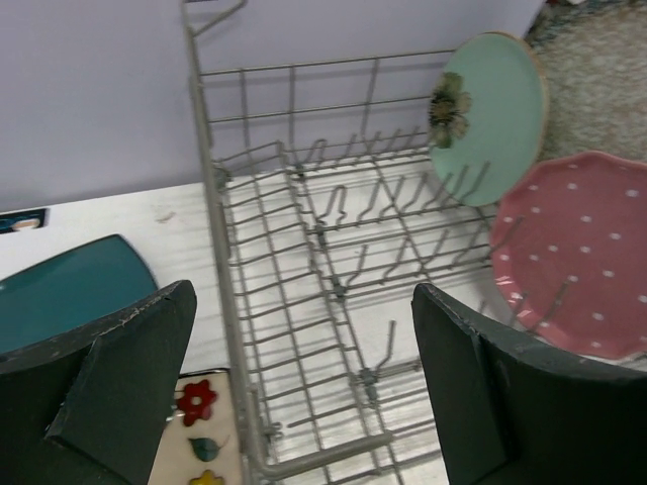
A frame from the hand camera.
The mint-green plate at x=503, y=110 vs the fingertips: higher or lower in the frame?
higher

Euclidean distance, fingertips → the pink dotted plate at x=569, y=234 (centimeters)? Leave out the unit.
35.6

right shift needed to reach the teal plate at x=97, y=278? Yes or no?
no

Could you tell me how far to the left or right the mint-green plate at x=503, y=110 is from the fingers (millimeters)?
right: 215

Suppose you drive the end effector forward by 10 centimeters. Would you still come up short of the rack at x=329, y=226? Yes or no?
yes

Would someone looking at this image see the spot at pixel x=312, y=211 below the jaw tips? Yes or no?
no

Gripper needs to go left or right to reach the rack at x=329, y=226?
right

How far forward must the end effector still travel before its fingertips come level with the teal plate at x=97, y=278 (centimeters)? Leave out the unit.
17.8

